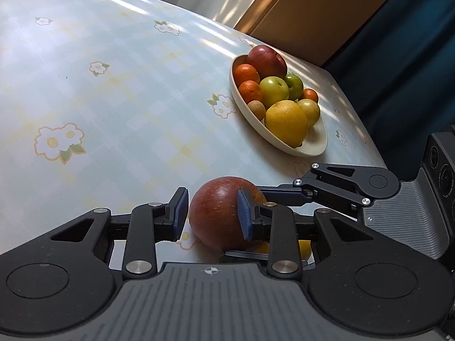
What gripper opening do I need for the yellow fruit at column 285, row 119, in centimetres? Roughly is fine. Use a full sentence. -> The yellow fruit at column 285, row 119 is roughly 6 cm across.
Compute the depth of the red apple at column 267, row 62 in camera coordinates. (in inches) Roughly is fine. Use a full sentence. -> The red apple at column 267, row 62 appears at a camera distance of 14 in.
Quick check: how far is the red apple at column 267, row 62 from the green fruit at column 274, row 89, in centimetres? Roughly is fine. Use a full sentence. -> The 3D distance between the red apple at column 267, row 62 and the green fruit at column 274, row 89 comes to 5 cm.
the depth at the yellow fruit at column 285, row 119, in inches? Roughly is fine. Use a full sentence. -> In camera coordinates, the yellow fruit at column 285, row 119 has a depth of 12 in.
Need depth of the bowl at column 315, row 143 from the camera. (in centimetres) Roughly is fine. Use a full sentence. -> The distance between the lens and the bowl at column 315, row 143 is 38 cm.
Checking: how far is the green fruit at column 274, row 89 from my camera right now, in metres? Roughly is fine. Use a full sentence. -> The camera sees the green fruit at column 274, row 89 at a depth of 0.34 m.
